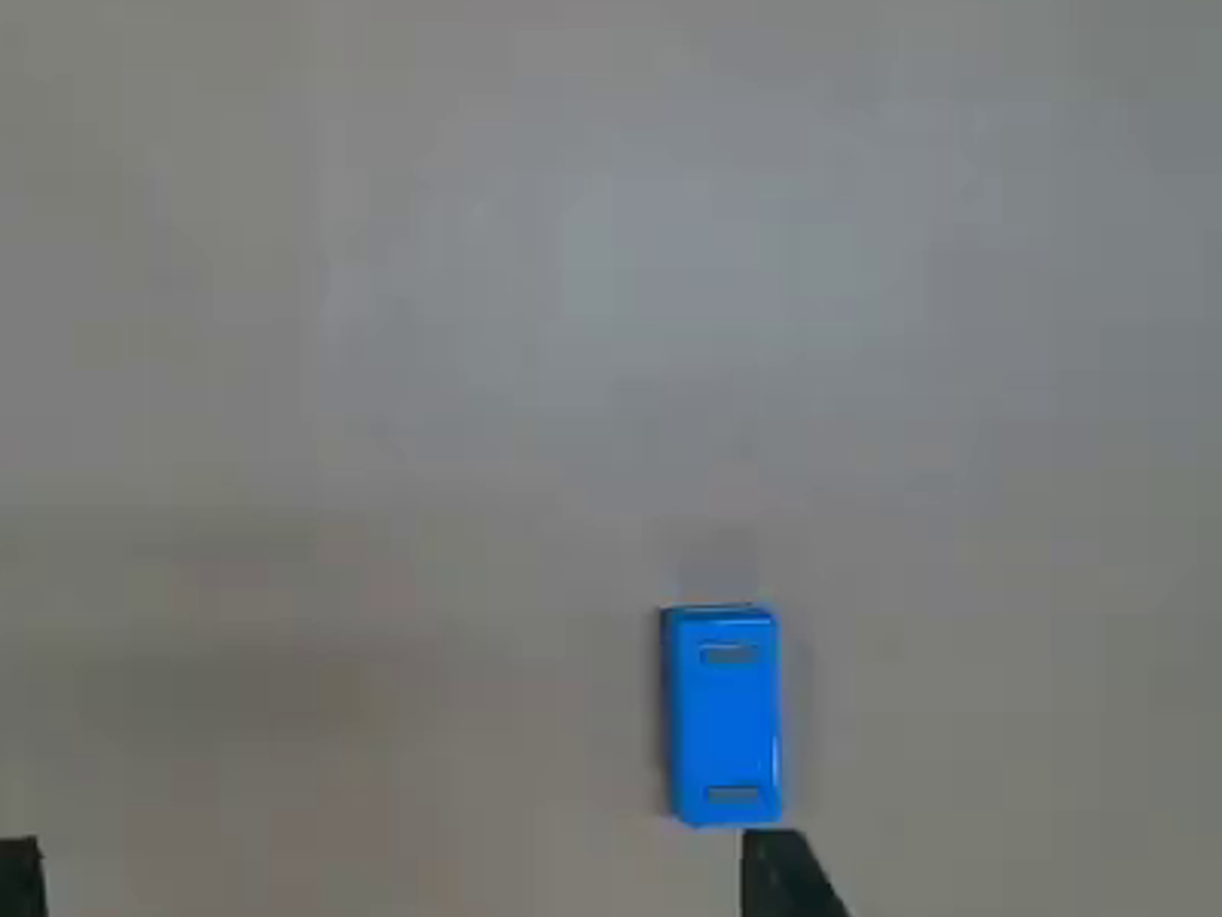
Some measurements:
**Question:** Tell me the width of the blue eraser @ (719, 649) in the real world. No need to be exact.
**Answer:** 56 mm

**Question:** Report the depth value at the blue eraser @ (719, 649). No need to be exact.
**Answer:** 598 mm

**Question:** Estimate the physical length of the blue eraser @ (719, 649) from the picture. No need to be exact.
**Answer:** 112 mm

